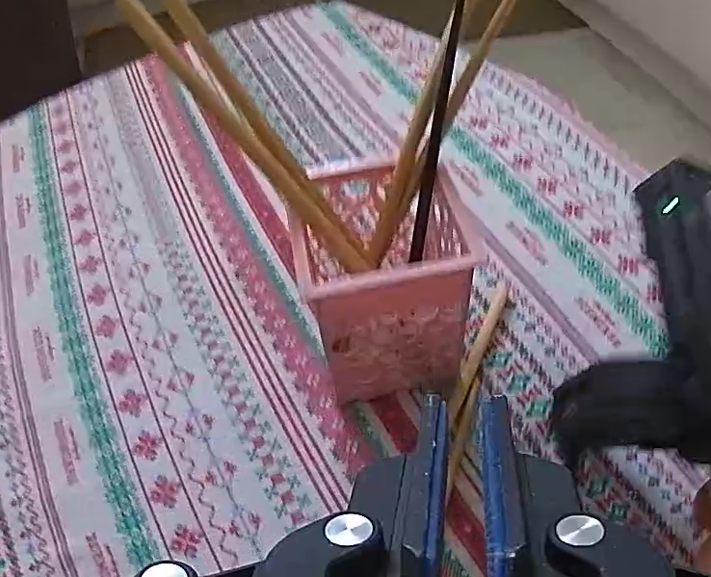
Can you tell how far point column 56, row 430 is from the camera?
Approx. 12 in

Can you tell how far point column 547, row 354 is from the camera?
Approx. 13 in

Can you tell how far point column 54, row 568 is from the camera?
Approx. 10 in

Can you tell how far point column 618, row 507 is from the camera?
Approx. 10 in

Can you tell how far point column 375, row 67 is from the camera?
Approx. 20 in

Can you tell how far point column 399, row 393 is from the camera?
Approx. 12 in

